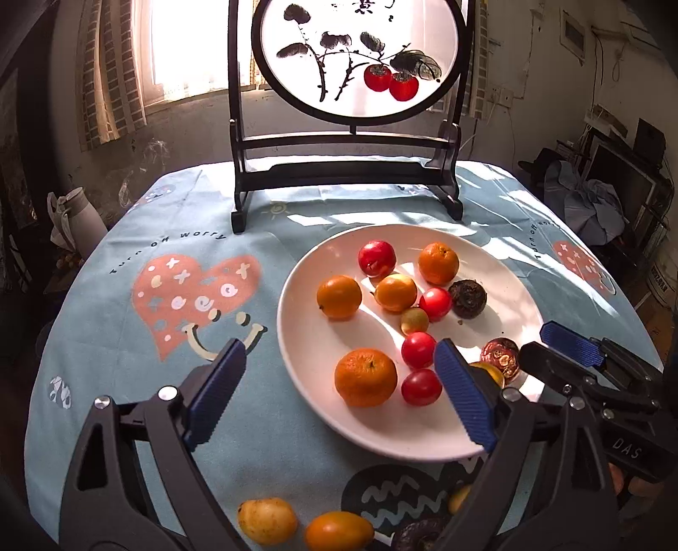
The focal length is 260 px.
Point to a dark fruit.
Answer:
(418, 534)

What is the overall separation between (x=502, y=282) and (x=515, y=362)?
0.360 ft

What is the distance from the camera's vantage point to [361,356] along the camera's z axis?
0.569 ft

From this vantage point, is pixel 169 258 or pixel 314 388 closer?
pixel 314 388

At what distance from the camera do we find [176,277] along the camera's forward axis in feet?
0.83

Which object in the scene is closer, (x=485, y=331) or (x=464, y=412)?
(x=464, y=412)

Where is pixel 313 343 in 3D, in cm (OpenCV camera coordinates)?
(-2.2, 6.2, 21.1)

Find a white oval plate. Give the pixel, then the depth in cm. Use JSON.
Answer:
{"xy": [452, 432], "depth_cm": 15.3}

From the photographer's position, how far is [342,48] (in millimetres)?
263

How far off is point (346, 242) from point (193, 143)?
2.965ft

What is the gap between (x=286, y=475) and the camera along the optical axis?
137mm

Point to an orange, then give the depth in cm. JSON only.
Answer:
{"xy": [339, 296], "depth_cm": 22.2}

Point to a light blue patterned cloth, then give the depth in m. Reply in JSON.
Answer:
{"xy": [170, 297], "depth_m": 0.234}

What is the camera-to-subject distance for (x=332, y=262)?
271mm

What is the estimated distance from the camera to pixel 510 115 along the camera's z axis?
87.6 cm

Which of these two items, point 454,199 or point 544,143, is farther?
point 544,143

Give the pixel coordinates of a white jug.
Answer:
[81, 218]

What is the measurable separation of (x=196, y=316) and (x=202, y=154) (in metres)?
0.89

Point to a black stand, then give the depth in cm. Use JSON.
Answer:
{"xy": [345, 170], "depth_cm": 39.2}

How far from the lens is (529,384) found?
16.2 cm

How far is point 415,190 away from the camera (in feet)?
1.53

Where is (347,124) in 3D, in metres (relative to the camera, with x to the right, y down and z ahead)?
(0.012, -0.212, 0.341)

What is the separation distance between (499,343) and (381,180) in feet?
1.02
